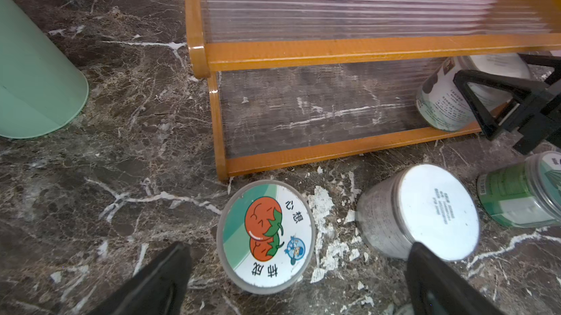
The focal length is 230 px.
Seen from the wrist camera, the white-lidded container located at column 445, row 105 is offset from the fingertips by 0.195 meters right.
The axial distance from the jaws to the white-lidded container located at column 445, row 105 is 0.212 meters.
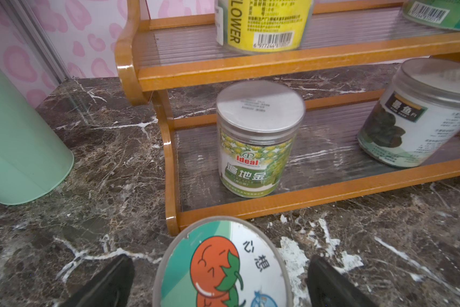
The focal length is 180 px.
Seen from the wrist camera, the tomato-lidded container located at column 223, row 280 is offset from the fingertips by 0.003 meters right.
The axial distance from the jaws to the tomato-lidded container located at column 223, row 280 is 0.005 meters.
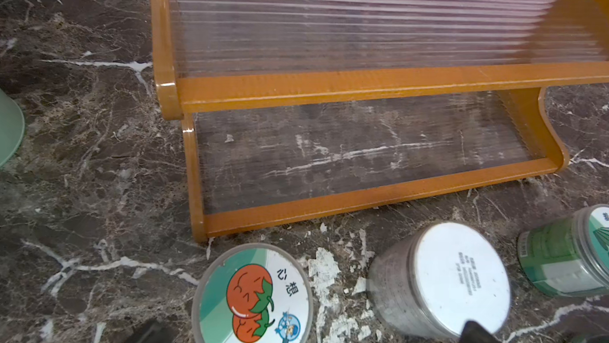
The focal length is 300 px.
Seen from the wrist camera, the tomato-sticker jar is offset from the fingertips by 0.040 meters left.
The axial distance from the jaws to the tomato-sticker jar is 0.078 meters.
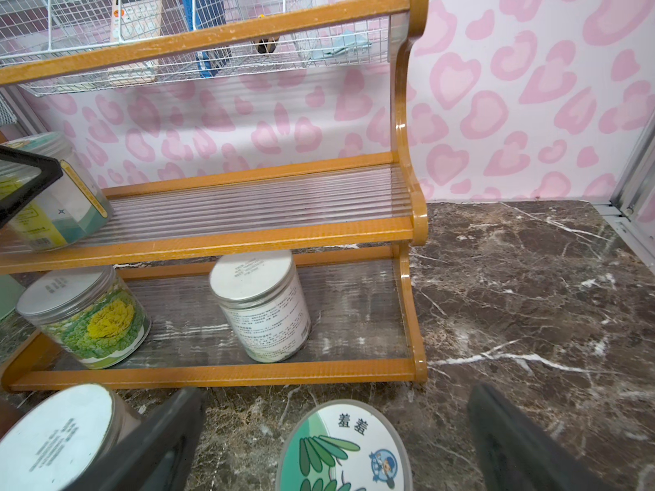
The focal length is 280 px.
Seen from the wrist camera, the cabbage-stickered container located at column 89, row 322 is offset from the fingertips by 0.267 meters left.
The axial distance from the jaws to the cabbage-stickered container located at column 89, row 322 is 0.170 meters.
